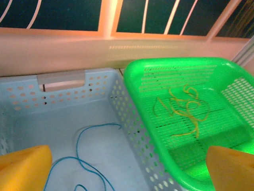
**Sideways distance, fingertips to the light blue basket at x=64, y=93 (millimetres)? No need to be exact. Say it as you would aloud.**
One hundred twenty-two millimetres to the left

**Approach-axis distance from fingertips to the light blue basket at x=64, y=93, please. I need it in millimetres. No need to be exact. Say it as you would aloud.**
Two hundred one millimetres

